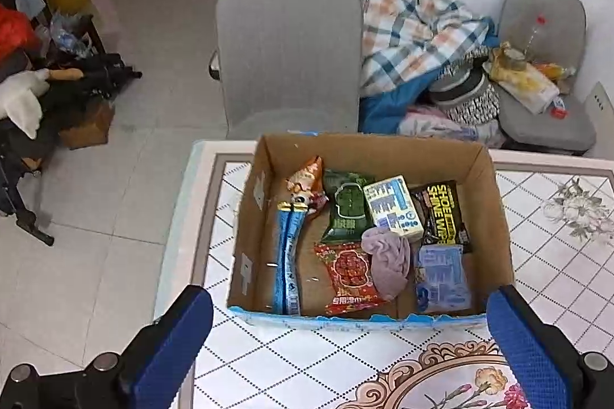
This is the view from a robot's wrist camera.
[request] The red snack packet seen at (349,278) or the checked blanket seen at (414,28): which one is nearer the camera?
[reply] The red snack packet
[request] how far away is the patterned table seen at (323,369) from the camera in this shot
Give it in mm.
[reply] 407mm
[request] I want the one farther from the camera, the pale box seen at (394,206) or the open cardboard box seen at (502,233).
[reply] The pale box
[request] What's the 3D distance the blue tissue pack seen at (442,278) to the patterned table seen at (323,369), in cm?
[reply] 19.5cm
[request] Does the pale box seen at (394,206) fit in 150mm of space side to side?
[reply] Yes
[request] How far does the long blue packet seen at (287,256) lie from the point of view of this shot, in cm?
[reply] 43.9cm
